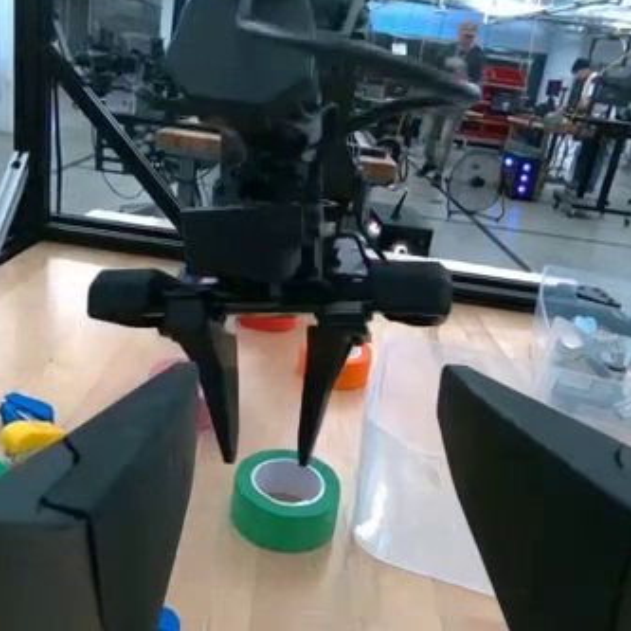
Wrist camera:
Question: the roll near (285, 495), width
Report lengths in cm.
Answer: 5.8 cm or so.

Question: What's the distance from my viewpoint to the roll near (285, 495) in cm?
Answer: It's 35.3 cm away.

